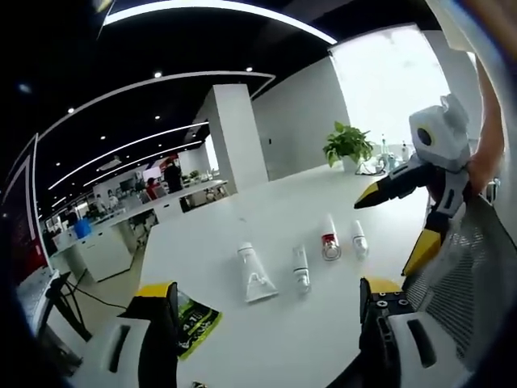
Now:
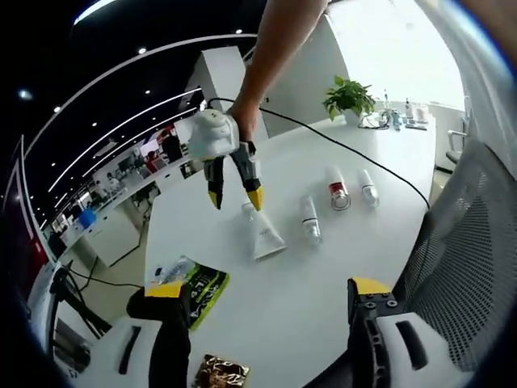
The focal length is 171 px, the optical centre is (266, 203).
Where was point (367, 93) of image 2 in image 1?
[366, 139]
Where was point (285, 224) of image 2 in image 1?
[277, 271]
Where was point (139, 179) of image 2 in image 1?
[138, 203]
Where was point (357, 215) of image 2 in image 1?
[346, 266]
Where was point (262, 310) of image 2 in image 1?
[250, 348]
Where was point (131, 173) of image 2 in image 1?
[131, 195]
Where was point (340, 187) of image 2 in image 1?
[332, 239]
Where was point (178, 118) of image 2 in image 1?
[183, 149]
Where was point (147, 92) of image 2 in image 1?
[157, 117]
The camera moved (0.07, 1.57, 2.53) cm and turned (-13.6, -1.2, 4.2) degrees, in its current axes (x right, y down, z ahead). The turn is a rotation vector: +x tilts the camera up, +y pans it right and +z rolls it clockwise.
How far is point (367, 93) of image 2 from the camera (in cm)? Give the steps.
Same point in image 1: (366, 139)
Lens distortion: too large to triangulate
Estimated depth ≈ 83.5 cm
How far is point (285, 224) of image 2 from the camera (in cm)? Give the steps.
Same point in image 1: (277, 271)
Lens distortion: small
Corrected for the turn = (277, 271) rotated by (13.6, 1.2, -4.2) degrees = (283, 226)
Disparity in x = 283 - 285 = -2 px, too small to triangulate
Estimated depth ≈ 33.6 cm
